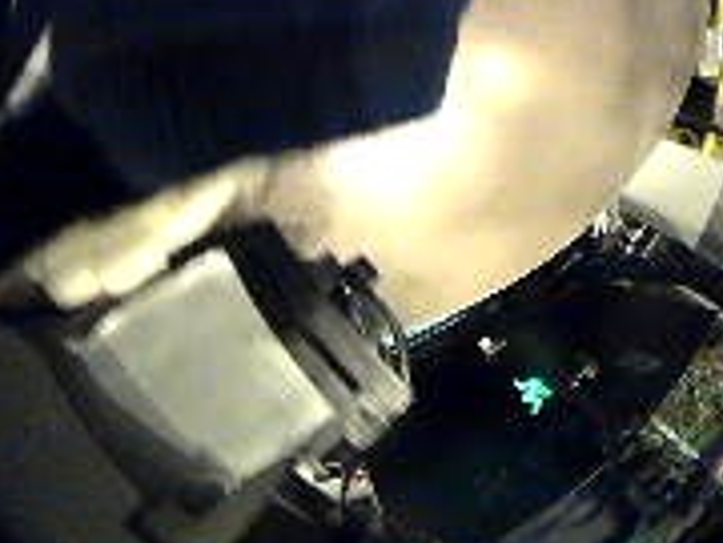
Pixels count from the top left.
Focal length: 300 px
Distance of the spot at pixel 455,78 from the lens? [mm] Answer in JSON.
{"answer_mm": 65}
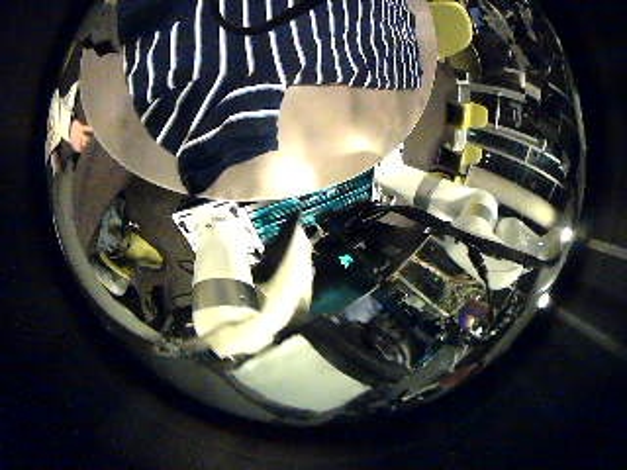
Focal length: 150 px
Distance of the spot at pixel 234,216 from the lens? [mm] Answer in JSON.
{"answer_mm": 235}
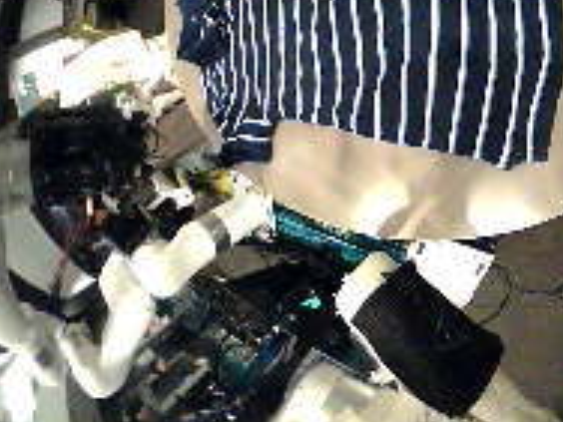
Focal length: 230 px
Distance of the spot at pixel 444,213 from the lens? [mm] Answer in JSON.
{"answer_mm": 231}
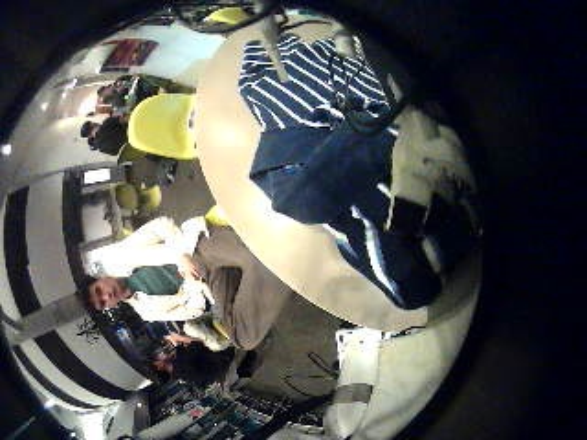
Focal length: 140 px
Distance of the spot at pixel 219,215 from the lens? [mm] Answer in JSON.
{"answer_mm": 727}
